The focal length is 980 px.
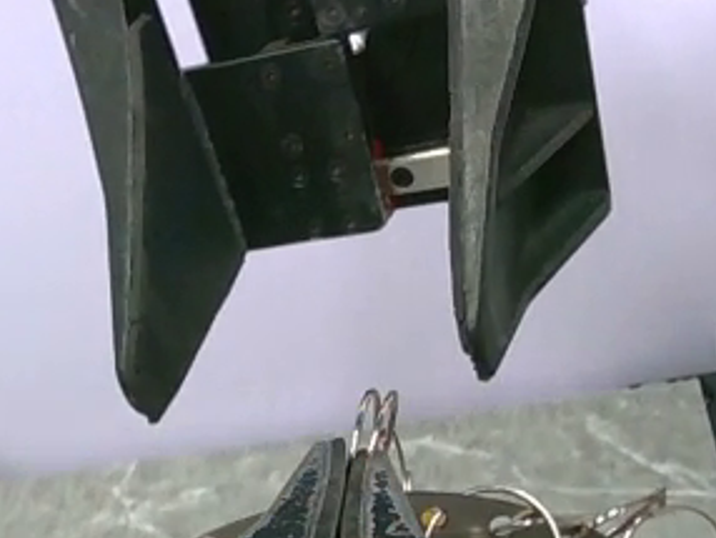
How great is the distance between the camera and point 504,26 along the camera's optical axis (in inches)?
7.40

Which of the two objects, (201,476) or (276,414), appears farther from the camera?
(276,414)

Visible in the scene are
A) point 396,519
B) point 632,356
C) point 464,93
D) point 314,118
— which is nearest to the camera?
point 396,519

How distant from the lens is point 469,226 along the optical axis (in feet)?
0.581

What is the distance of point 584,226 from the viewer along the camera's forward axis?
0.225m

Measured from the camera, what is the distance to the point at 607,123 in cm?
73.5

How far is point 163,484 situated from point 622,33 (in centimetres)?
50.7

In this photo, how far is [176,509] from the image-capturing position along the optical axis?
77.6cm

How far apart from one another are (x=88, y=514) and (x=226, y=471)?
0.391 feet

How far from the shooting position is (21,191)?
0.833 meters

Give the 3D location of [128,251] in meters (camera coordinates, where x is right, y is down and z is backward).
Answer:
(-0.046, -0.003, -0.201)

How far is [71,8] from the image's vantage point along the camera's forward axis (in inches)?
8.71

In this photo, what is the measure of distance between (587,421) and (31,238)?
488 mm

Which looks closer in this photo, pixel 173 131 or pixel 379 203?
pixel 173 131

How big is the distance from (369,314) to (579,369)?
183 mm

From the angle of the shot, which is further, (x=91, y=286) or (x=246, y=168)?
(x=91, y=286)

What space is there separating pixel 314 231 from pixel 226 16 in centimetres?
5.7

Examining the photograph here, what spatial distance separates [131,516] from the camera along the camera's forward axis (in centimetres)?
78.2

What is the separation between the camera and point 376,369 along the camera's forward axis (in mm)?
846

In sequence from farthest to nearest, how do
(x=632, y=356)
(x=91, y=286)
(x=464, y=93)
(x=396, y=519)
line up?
(x=91, y=286) > (x=632, y=356) > (x=464, y=93) > (x=396, y=519)

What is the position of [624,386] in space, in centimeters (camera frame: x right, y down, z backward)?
(22.6, 10.0, -81.7)

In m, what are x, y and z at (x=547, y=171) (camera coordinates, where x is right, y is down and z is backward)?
(0.043, -0.022, -0.227)

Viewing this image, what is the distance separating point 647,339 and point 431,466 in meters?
0.214
